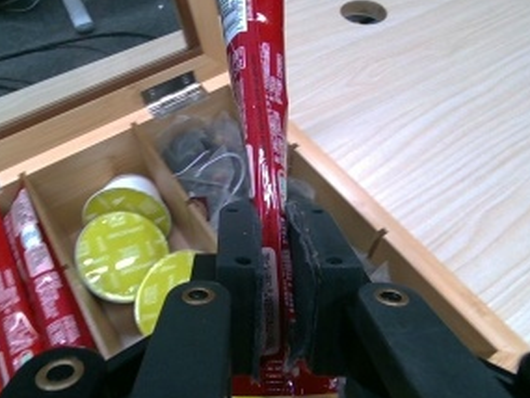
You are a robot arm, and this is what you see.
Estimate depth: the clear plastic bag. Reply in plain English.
0.244 metres from the camera.
